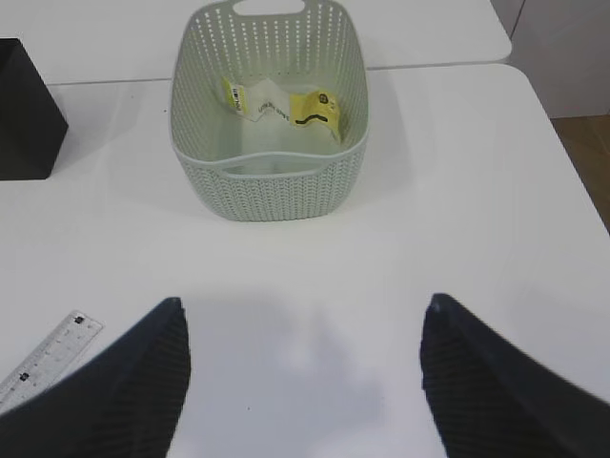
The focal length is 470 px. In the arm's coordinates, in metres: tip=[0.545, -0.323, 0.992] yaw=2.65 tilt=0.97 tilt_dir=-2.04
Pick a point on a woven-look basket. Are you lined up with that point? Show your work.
Woven-look basket: at (276, 191)
Where the gripper would land if lowered straight down: (311, 422)
Offset right in the image ≈ -0.022 m
Offset up in the image ≈ 0.156 m
Image right, in the arm's axes = (cos(yaw), sin(yaw)) = (cos(2.65), sin(2.65)) = (-0.882, 0.472)
Image up, in the arm's axes = (-sin(yaw), cos(yaw)) = (-0.472, -0.882)
Move = offset right × image right + offset up × image up = -0.022 × (-0.882, 0.472) + 0.156 × (-0.472, -0.882) = (-0.054, -0.148) m
New position = tip + move = (0.545, -0.323) + (-0.054, -0.148) = (0.491, -0.471) m
Length of the move = √((-0.054)² + (-0.148)²) = 0.158 m
Lined up (within 0.02 m)? 0.158 ≥ 0.02, so no
